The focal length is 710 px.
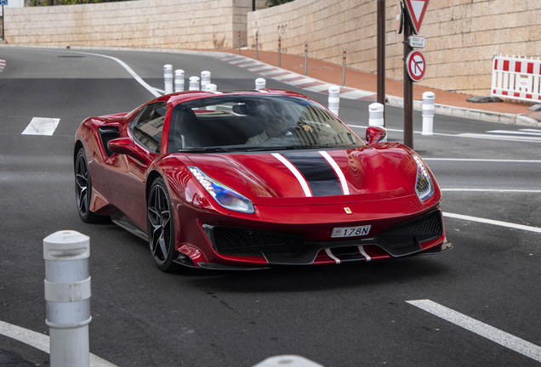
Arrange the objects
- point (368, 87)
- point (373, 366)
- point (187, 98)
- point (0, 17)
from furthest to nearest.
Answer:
point (0, 17)
point (368, 87)
point (187, 98)
point (373, 366)

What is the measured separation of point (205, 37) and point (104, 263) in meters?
46.9

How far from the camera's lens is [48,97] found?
18.7 metres

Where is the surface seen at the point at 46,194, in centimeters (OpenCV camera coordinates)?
(-245, 13, 773)

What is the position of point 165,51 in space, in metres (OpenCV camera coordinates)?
(-7.17, -9.03, 48.41)

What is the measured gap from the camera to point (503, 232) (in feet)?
19.4

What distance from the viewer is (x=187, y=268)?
4754mm

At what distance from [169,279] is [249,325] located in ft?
3.50

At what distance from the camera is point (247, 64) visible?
32062mm

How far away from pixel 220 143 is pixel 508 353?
2.65 meters

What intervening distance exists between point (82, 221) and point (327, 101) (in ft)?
45.8

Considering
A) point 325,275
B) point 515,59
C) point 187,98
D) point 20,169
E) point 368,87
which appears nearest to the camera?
point 325,275

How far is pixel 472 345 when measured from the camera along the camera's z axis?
11.1 ft

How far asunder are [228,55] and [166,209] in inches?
1367

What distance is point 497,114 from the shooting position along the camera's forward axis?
17.0 m

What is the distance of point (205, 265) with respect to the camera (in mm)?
4320

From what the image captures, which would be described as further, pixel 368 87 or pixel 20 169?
pixel 368 87

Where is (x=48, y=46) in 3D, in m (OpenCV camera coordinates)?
(-19.13, -11.82, 60.97)

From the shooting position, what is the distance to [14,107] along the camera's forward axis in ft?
54.6

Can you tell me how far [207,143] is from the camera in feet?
17.1

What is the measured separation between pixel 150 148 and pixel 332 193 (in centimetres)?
162

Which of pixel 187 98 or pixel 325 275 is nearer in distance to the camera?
pixel 325 275

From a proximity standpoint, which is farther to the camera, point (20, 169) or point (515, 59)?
point (515, 59)
